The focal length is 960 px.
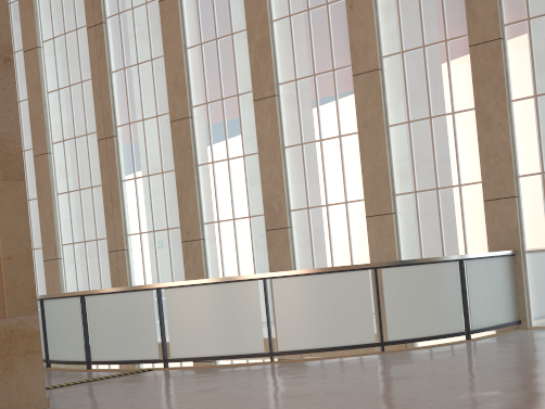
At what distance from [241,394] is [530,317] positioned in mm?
9275

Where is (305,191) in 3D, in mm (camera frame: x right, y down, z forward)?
(868, -329, 25155)

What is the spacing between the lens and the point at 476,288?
776 inches

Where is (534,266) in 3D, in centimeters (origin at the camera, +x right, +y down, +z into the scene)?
(577, 136, 2094)

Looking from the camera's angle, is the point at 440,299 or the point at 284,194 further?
the point at 284,194

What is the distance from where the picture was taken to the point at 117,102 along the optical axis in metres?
30.0

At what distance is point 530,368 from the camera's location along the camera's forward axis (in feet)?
45.2

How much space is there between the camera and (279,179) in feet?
83.8

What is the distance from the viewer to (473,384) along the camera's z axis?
41.3ft

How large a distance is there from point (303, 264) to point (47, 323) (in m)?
6.72

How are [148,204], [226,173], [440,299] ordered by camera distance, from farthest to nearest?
[148,204] → [226,173] → [440,299]

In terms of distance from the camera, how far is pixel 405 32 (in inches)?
911

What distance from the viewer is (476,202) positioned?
71.9ft

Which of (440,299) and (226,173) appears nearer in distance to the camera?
(440,299)

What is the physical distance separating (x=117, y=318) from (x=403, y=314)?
611 cm

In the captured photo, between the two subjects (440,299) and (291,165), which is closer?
(440,299)

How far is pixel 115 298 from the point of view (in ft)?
67.2

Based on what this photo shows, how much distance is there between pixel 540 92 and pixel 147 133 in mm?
12608

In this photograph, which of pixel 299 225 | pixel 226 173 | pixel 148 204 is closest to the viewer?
pixel 299 225

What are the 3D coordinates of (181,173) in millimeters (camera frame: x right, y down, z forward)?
(-2608, -890, 27959)

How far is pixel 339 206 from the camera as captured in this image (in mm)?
24441

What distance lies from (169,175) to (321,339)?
36.8 ft

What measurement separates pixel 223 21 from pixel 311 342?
38.2 feet
